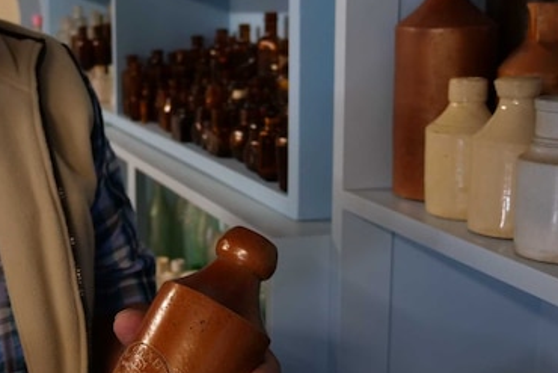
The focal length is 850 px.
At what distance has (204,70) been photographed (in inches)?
69.0

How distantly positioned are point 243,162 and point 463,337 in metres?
0.45

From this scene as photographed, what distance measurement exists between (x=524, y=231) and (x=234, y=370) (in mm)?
285

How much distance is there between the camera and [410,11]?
1061mm

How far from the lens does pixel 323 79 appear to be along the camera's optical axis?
1133 mm

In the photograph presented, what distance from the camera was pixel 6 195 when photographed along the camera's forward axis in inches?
37.4

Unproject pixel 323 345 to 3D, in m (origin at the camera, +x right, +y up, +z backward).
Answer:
(0.06, -0.21, -1.13)

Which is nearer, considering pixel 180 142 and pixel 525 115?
pixel 525 115

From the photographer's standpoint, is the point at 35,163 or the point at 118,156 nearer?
the point at 35,163

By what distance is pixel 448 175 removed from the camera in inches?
36.1

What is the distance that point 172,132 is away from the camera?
1752 millimetres

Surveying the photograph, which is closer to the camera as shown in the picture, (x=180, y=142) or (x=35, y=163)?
(x=35, y=163)

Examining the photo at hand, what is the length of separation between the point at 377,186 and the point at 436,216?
157mm

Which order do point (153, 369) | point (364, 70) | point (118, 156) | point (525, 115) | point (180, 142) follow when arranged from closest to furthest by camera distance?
point (153, 369), point (525, 115), point (364, 70), point (180, 142), point (118, 156)

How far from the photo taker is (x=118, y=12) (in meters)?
1.99

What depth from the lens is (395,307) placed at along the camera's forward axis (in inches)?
44.7

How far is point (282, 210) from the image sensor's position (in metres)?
1.20

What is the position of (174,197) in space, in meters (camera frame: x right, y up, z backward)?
(-0.26, -0.03, -2.10)

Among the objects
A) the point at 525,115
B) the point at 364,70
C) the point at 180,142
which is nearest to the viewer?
the point at 525,115

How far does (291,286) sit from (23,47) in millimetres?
464

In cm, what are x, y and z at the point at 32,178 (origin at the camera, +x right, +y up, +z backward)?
(-29, 1, -98)

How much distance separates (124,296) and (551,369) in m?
0.58

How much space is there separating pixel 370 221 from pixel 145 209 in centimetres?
116
